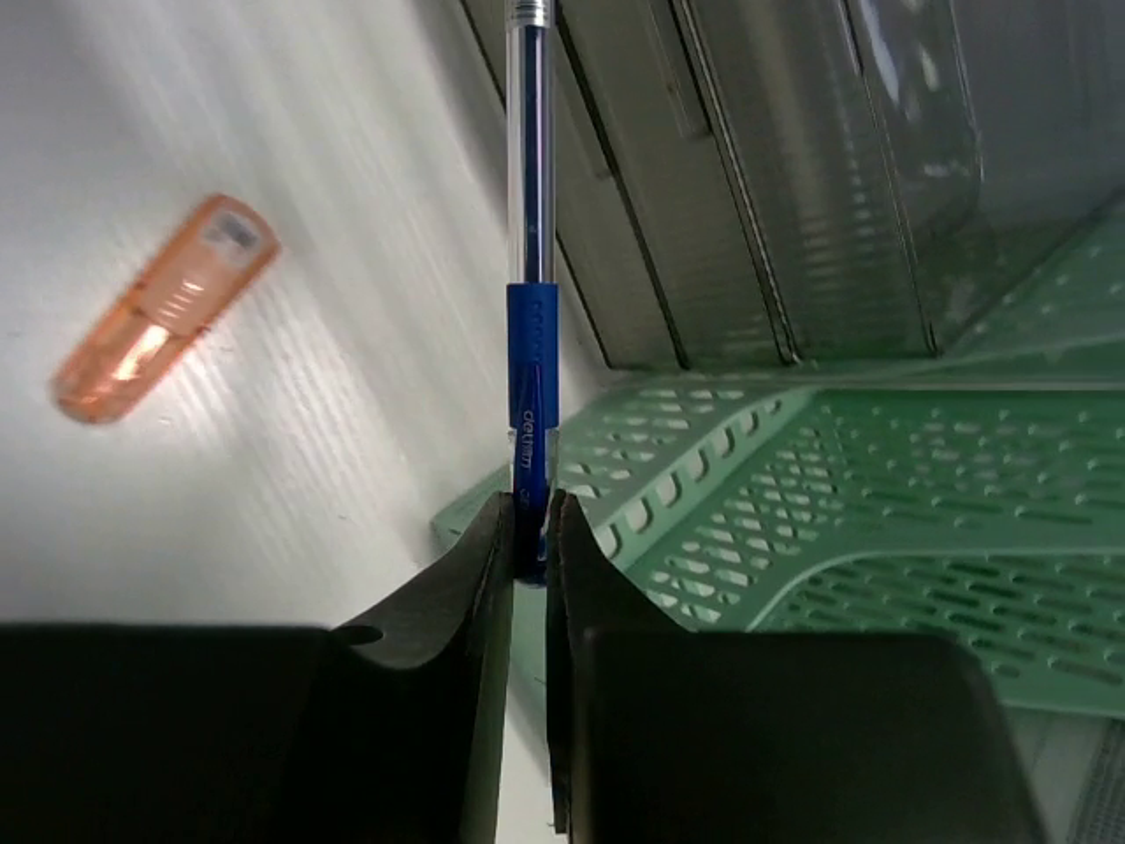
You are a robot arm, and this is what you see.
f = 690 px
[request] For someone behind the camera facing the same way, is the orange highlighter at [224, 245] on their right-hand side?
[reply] No
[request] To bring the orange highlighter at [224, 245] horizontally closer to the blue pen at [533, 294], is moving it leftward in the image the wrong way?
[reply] Yes
